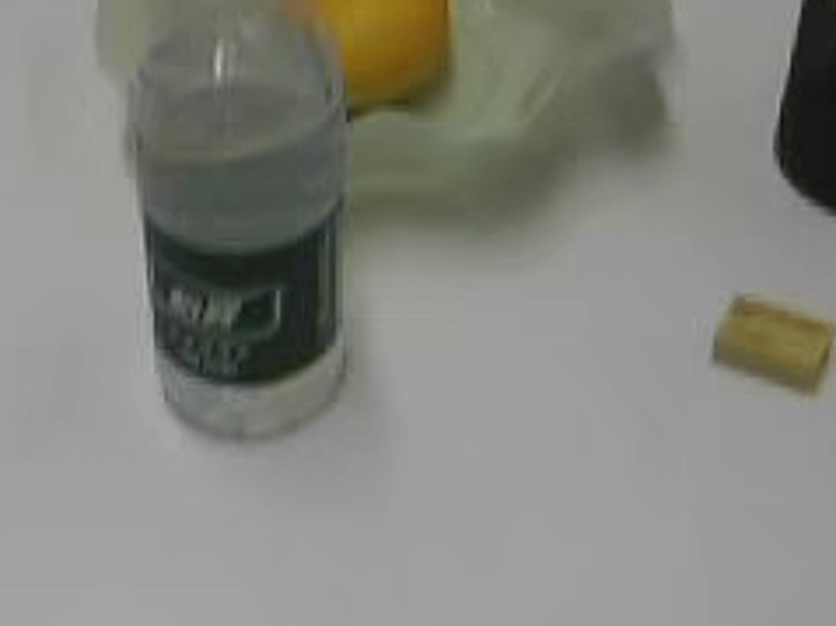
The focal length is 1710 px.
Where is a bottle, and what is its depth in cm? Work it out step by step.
Position in the image: (236, 96)
Edges: (134, 141), (344, 141)
Size in the image = 344 - 134 = 210 px
Real size: about 5.8 cm
Depth = focal length * real size / size in the image = 1710 * 5.8 / 210 = 47.2 cm
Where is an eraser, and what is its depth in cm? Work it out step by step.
Position in the image: (767, 340)
Edges: (723, 325), (825, 359)
Size in the image = sqrt((825 - 723)^2 + (359 - 325)^2) = 108 px
Real size: about 3.2 cm
Depth = focal length * real size / size in the image = 1710 * 3.2 / 108 = 50.7 cm
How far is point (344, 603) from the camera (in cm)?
47.8
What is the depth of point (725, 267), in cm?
56.8
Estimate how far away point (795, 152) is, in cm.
59.1
